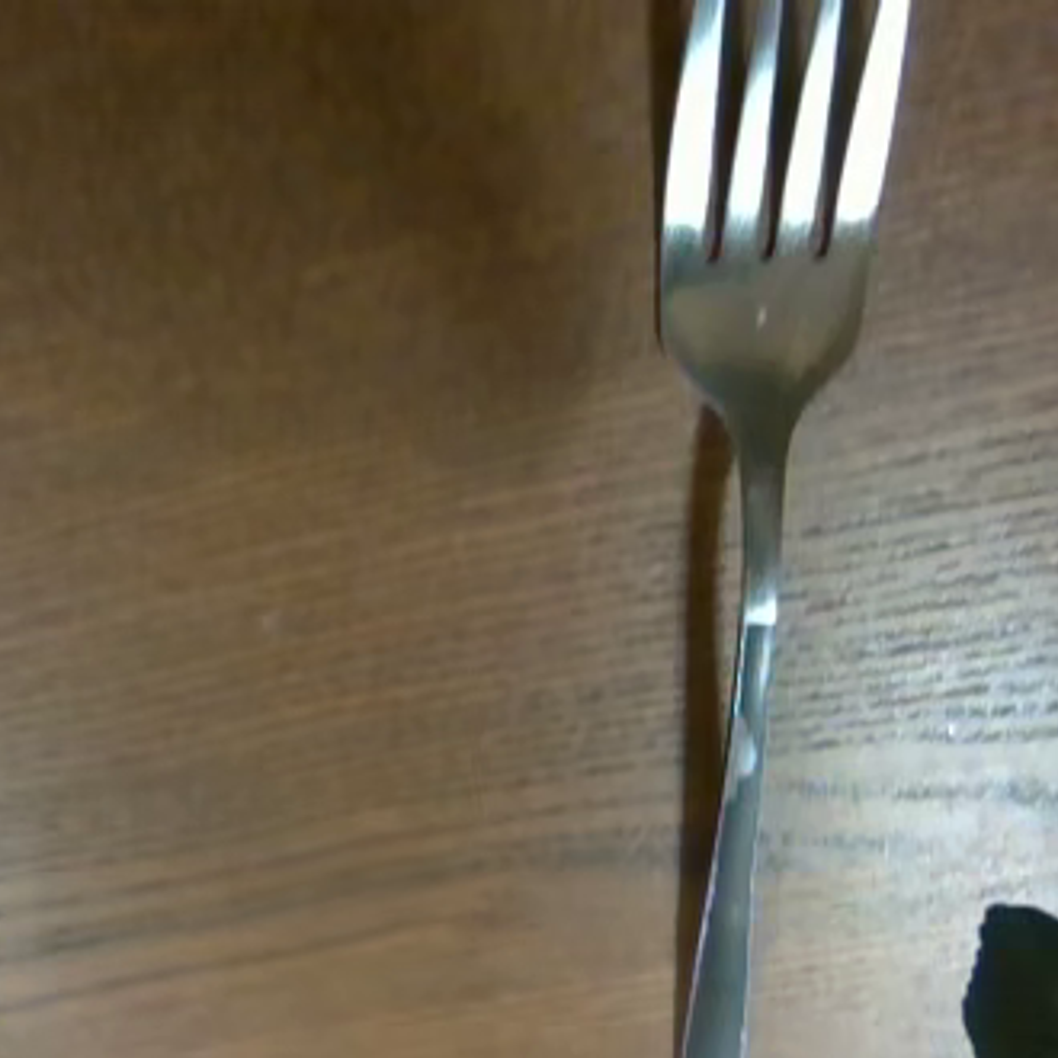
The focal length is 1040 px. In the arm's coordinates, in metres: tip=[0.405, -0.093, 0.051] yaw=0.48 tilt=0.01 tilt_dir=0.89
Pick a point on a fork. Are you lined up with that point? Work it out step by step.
Fork: pixel (764, 290)
Going straight down, the gripper lands at: (455, 649)
Offset right in the image ≈ 0.038 m
Offset up in the image ≈ 0.050 m
Image right, in the arm's axes = (cos(yaw), sin(yaw)) = (cos(0.48), sin(0.48)) = (0.887, 0.462)
Image up, in the arm's axes = (-sin(yaw), cos(yaw)) = (-0.462, 0.887)
Move = offset right · image right + offset up · image up = 0.038 · (0.887, 0.462) + 0.050 · (-0.462, 0.887) = (0.011, 0.062) m
New position = tip + move = (0.405, -0.093) + (0.011, 0.062) = (0.416, -0.031) m
Distance to move = √(0.011² + 0.062²) = 0.063 m
Lined up (within 0.02 m)? 0.063 ≥ 0.02, so no
